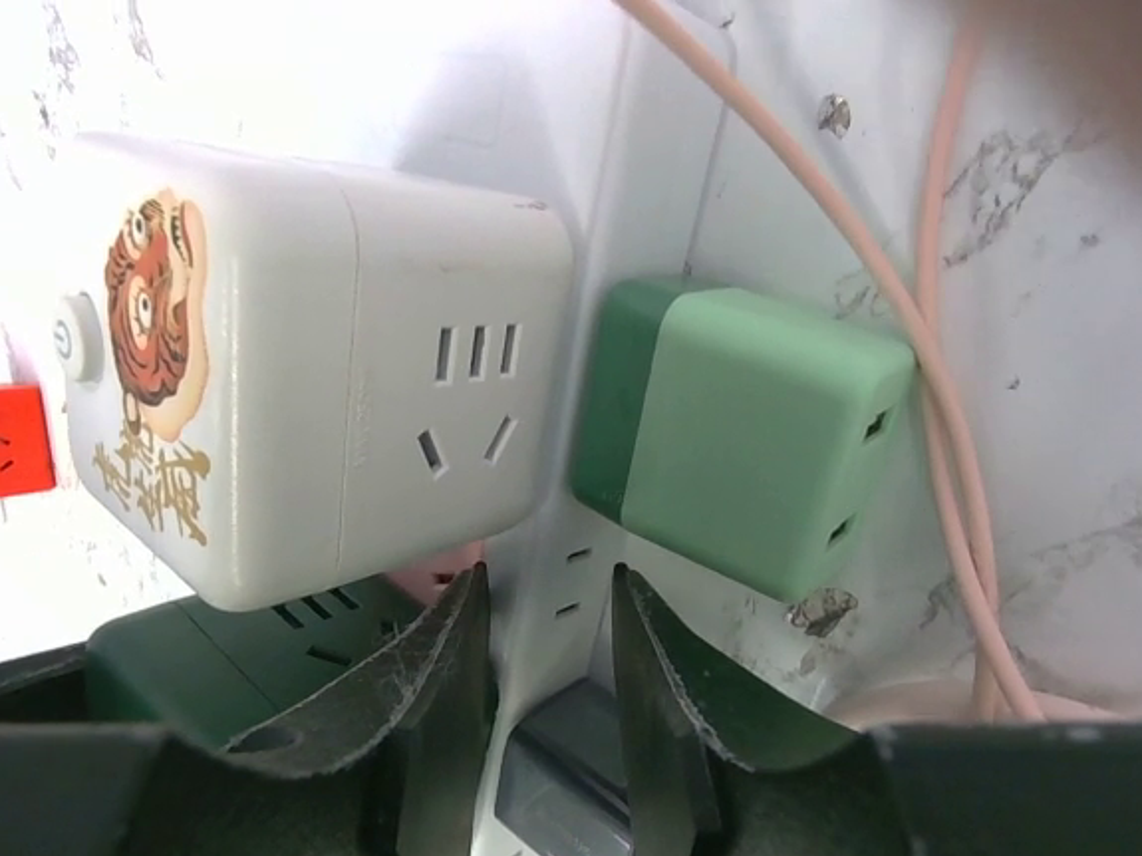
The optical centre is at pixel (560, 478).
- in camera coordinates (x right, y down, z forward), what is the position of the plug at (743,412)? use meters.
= (0.026, -0.010, 0.113)
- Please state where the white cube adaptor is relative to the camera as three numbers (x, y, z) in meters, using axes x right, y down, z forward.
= (-0.030, -0.015, 0.092)
